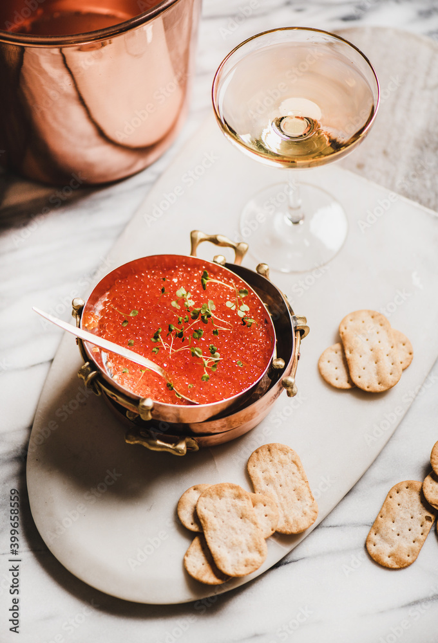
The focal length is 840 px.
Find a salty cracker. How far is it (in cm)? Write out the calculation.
Location: (341, 366)
Opposite edges: (319, 371), (411, 346)
Size in the image = √((411 - 319)² + (371 - 346)²) = 95 px
Physical size ≈ 6.1 cm
Distance = focal length × physical size / size in the image = 840 × 6.1 / 95 = 53.9 cm
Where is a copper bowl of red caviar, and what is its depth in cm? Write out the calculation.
Location: (191, 344)
Opposite edges: (79, 341), (297, 354)
Size in the image = √((297 - 79)² + (354 - 341)²) = 218 px
Physical size ≈ 12.7 cm
Distance = focal length × physical size / size in the image = 840 × 12.7 / 218 = 48.9 cm
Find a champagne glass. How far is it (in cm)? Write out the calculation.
Location: (295, 135)
Opposite edges: (294, 270), (295, 27)
Size in the image = √((295 - 294)² + (270 - 27)²) = 243 px
Physical size ≈ 15.1 cm
Distance = focal length × physical size / size in the image = 840 × 15.1 / 243 = 52.2 cm
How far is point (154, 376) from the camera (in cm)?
48.2
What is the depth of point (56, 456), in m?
0.52
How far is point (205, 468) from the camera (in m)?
0.52
